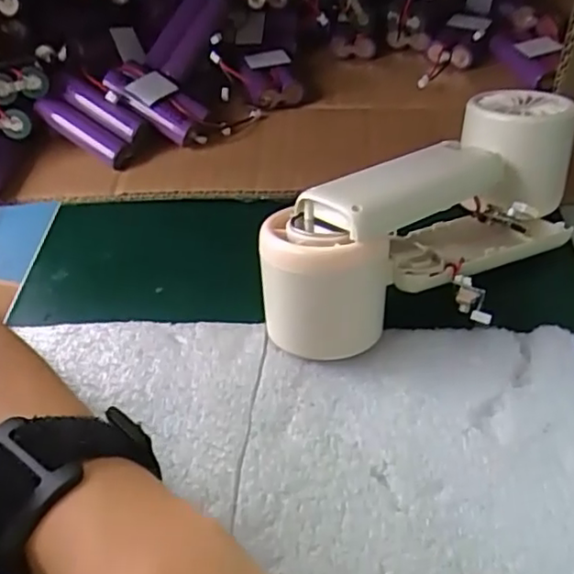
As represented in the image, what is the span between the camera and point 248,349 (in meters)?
0.292

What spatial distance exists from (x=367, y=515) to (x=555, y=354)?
115mm

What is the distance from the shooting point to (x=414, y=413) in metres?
0.265

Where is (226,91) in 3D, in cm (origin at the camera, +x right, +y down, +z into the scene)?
(-4.1, -13.4, 44.1)

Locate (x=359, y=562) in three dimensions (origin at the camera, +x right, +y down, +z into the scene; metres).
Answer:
(0.026, 0.098, 0.223)

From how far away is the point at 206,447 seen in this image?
25.6 centimetres

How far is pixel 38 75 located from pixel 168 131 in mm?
82

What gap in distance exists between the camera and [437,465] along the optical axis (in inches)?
9.70

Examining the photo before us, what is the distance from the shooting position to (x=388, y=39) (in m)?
0.496

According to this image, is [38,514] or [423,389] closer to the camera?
[38,514]

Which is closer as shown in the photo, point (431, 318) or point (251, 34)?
point (431, 318)

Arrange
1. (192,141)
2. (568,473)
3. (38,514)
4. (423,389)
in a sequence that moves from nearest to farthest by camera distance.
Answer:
(38,514)
(568,473)
(423,389)
(192,141)

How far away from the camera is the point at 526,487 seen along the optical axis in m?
0.238

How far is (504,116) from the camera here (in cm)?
31.5

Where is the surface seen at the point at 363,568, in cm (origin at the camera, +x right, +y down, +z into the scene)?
(2.7, 9.9, 22.2)

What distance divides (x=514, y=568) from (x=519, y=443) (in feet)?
0.164

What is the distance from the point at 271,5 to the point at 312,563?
409 millimetres

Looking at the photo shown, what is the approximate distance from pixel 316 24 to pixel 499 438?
0.357 m

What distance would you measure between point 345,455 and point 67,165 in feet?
0.879

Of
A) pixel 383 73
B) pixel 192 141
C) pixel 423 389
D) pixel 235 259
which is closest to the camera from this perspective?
pixel 423 389

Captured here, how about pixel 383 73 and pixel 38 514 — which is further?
pixel 383 73

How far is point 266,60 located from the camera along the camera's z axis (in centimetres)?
46.1

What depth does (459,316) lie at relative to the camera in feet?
0.977
